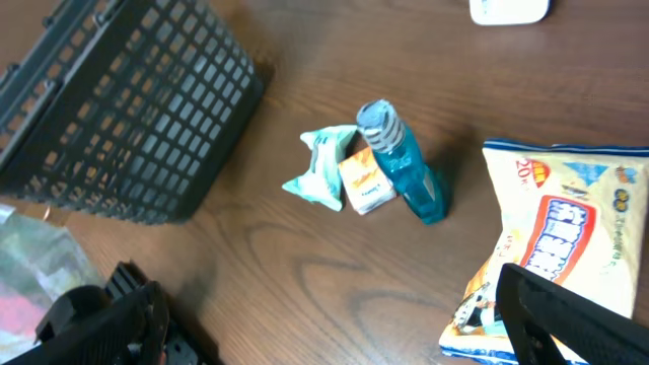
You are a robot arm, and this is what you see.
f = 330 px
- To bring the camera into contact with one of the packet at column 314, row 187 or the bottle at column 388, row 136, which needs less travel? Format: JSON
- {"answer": "the bottle"}
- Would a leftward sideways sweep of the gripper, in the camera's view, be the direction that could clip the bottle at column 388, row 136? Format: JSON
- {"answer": "no"}
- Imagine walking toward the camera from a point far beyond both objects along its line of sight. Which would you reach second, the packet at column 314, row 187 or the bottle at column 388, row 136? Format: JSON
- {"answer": "the bottle"}
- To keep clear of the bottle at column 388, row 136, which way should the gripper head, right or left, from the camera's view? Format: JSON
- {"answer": "left"}
